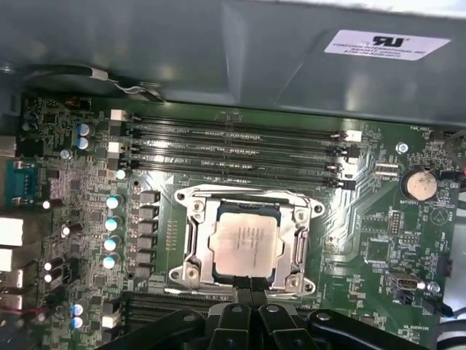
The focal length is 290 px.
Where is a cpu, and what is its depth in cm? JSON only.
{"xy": [244, 240], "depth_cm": 19.5}
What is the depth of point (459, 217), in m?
0.216
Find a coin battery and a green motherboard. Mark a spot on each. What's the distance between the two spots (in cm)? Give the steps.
Coin battery: at (418, 184), depth ≈ 19.3 cm
Green motherboard: at (378, 232), depth ≈ 20.2 cm
Offset in the image plane ≈ 4.1 cm
Depth offset = 20.2 - 19.3 = 0.9 cm
Total distance = sqrt(offset in the image plane^2 + depth offset^2) = sqrt(4.1^2 + 0.9^2) = 4.2 cm
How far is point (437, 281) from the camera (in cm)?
20.4
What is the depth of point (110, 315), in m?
0.191
